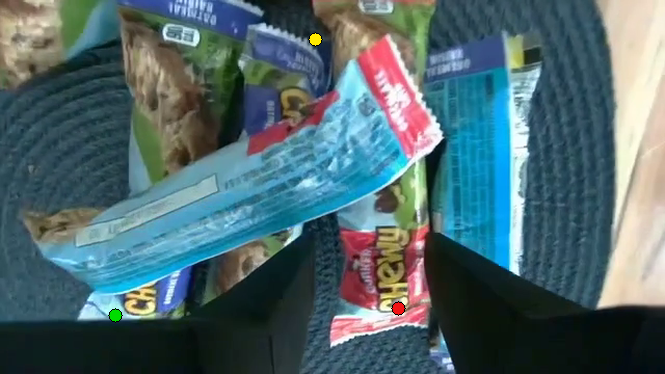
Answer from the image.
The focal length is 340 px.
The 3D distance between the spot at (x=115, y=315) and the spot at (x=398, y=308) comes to 0.098 meters.
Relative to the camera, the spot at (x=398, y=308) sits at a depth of 0.109 meters.
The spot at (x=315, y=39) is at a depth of 0.107 meters.
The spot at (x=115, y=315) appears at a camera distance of 0.117 meters.
